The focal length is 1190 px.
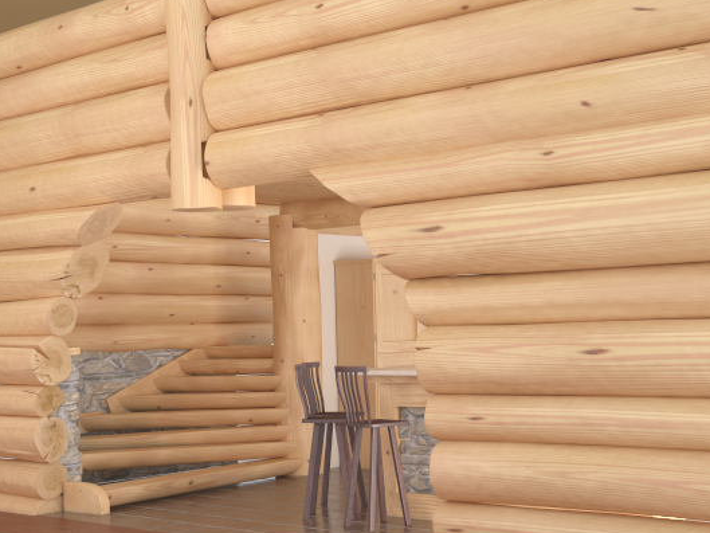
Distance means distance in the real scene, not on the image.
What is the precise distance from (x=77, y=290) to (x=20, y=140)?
1462 millimetres

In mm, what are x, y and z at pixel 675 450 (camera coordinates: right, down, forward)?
(1843, 1057, 6814)

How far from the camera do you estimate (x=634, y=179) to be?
7064 mm

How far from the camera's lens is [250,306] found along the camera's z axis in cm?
1450

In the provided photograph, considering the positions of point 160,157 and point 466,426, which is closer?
point 466,426

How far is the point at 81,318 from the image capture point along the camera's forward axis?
12.6 m

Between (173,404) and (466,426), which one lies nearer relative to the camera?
(466,426)

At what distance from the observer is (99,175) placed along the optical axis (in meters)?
10.1

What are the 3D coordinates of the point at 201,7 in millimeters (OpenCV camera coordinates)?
(-1196, -2019, 9415)

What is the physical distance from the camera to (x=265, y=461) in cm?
1286

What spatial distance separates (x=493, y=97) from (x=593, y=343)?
169 centimetres

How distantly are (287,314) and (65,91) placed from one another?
12.4 ft

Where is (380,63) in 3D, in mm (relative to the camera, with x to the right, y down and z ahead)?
(172, -1371, 8173)

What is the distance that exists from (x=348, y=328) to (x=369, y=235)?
5.75 m

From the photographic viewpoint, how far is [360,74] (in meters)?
8.30

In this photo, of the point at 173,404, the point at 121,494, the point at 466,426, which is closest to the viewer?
the point at 466,426

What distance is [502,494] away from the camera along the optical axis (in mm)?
7457

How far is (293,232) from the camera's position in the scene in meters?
13.3

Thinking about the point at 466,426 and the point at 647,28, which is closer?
the point at 647,28

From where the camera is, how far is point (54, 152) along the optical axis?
420 inches

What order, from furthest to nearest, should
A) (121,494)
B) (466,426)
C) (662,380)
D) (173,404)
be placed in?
(173,404), (121,494), (466,426), (662,380)

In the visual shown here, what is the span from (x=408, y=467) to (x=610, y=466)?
3.40 meters

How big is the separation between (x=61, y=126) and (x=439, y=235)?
4.28 m
